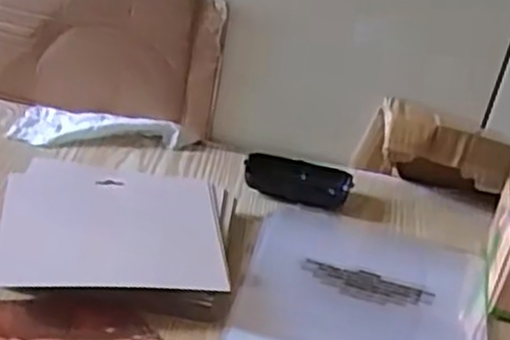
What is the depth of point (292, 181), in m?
0.776
